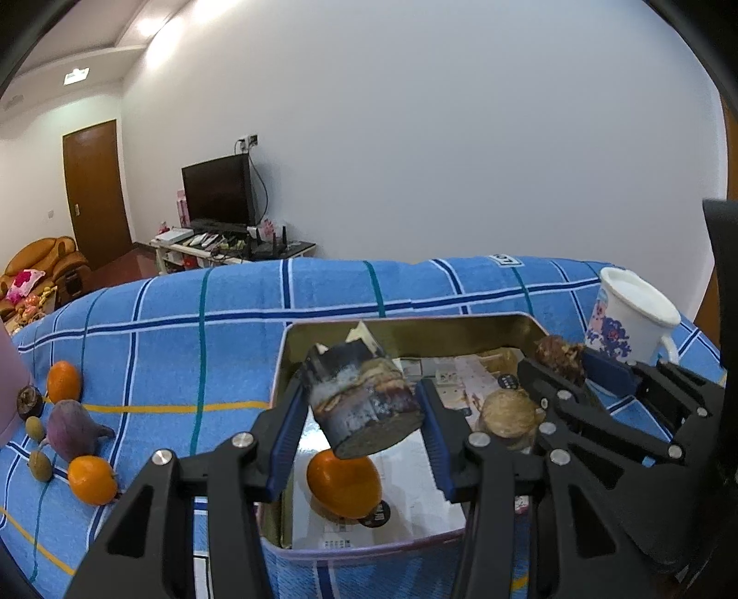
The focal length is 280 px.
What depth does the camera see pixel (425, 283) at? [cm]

around 25.3 centimetres

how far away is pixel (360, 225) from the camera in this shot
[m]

around 1.329 metres

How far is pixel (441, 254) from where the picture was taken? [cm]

around 120.2 centimetres

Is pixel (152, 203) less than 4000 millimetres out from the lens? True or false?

true

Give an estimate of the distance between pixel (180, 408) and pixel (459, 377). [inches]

around 8.8 inches

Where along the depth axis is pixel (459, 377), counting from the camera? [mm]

around 215 millimetres

